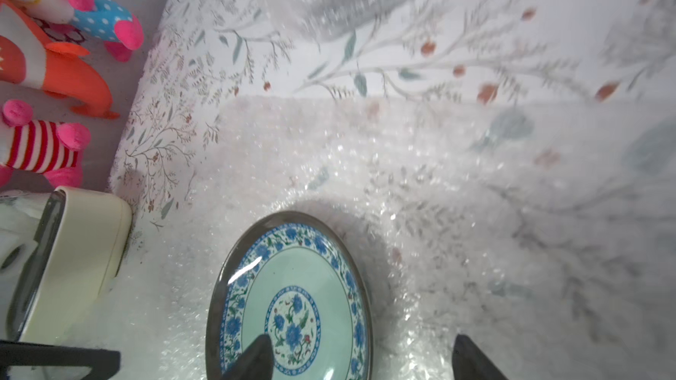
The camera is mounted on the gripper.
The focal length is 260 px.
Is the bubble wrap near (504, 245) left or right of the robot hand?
right
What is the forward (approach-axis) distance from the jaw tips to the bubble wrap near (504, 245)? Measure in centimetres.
4.7 centimetres
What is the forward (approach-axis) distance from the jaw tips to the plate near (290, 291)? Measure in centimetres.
8.0 centimetres
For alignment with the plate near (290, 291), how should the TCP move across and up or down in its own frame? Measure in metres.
left by 0.055 metres, down by 0.050 metres
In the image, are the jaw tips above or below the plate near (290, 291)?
below
